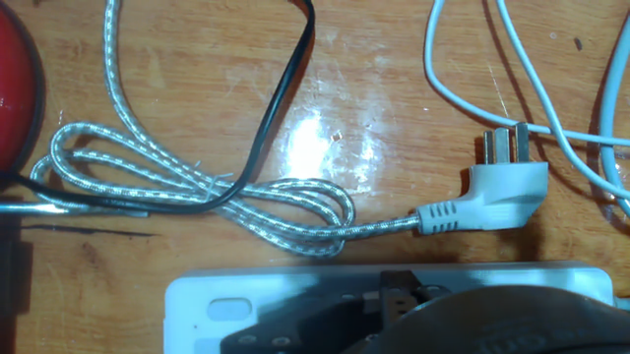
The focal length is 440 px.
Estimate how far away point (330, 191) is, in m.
0.235
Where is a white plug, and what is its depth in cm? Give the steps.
Position in the image: (506, 195)
Opposite edges: (470, 176), (524, 224)
Size in the image = √((524 - 470)² + (224 - 176)²) = 72 px
Physical size ≈ 3.5 cm
Depth = focal length · physical size / size in the image = 440 · 3.5 / 72 = 21.4 cm
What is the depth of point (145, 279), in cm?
24.3
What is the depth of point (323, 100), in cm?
24.8
